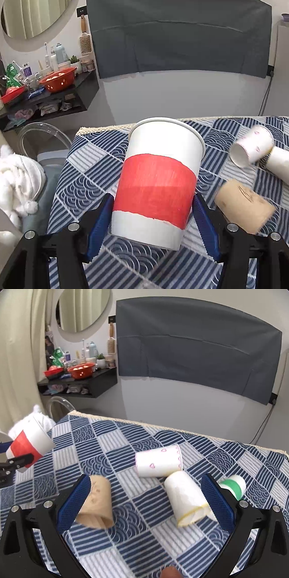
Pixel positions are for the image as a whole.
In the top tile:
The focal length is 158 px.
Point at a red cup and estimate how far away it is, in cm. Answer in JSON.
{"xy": [156, 187], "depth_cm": 10.0}
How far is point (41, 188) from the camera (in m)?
0.564
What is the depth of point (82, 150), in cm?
35.8
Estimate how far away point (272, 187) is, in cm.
24.9
